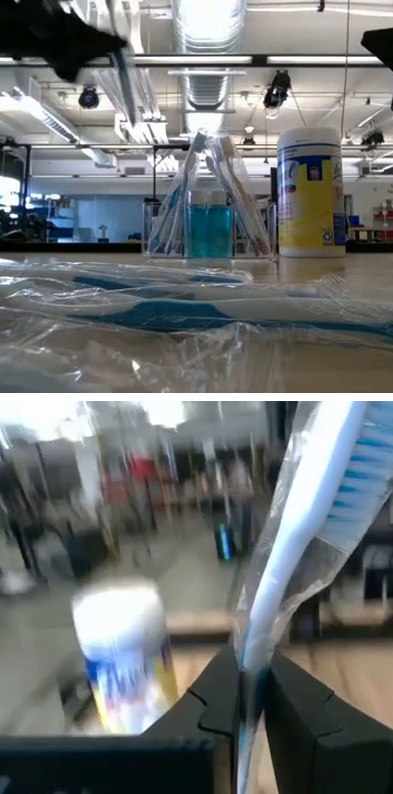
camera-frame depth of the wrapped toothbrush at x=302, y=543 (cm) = 8.6
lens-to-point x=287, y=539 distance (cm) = 8.5
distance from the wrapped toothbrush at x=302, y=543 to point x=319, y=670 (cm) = 65.5
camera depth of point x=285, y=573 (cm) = 8.8
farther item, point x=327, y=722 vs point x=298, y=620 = point x=298, y=620
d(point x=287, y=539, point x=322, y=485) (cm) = 1.4
